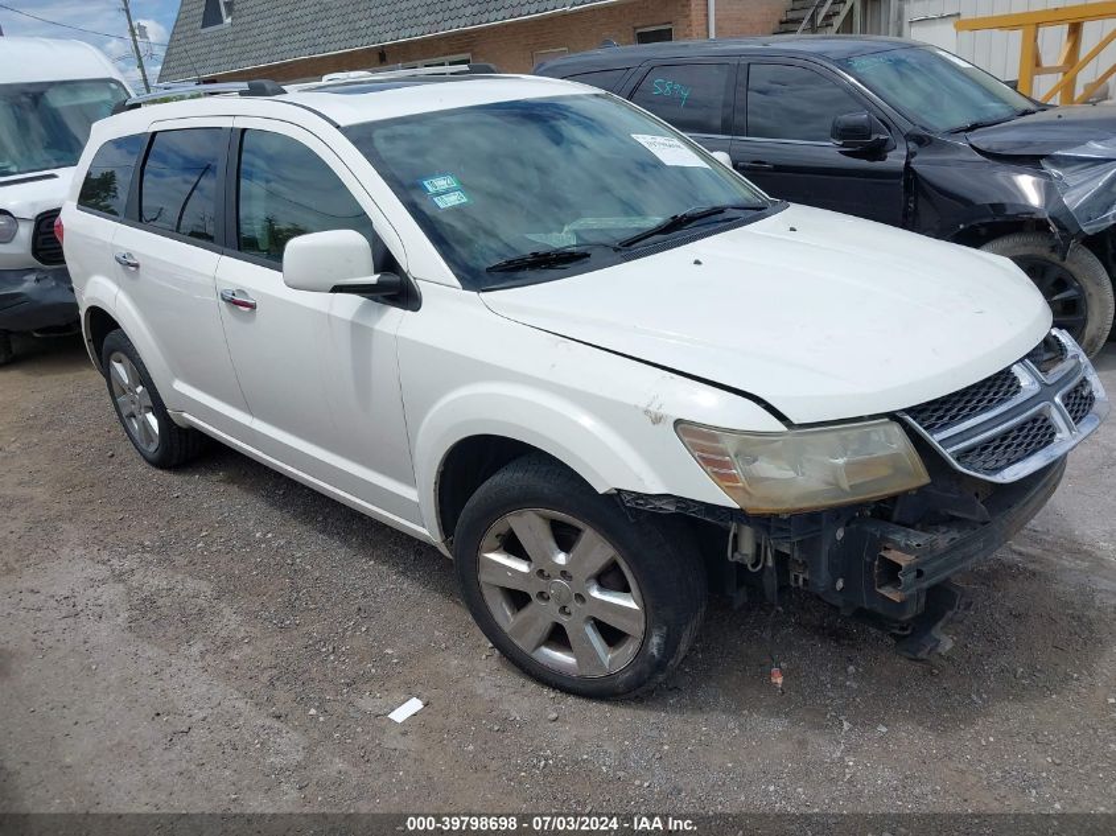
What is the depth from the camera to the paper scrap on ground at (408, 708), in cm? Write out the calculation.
Edge pixels: (392, 721), (421, 700)
Actual span across the line of sight ≈ 11.6 cm
Apparent span = √((421 − 392)² + (721 − 700)²) = 36 px
Focal length ≈ 970 px
Distance from the camera = focal length × actual span / apparent span = 970 × 11.6 / 36 = 312.6 cm
